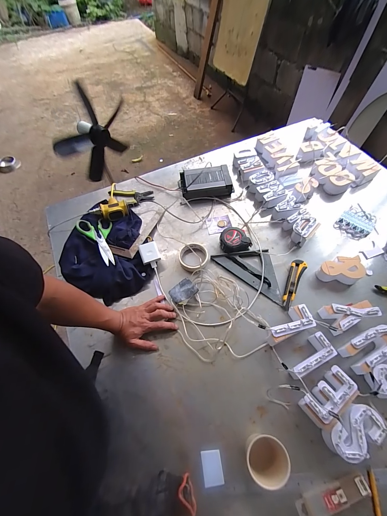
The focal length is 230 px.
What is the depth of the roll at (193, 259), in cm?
69.5
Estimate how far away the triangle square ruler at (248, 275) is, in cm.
67.2
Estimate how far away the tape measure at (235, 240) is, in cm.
71.4
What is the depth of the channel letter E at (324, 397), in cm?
49.8
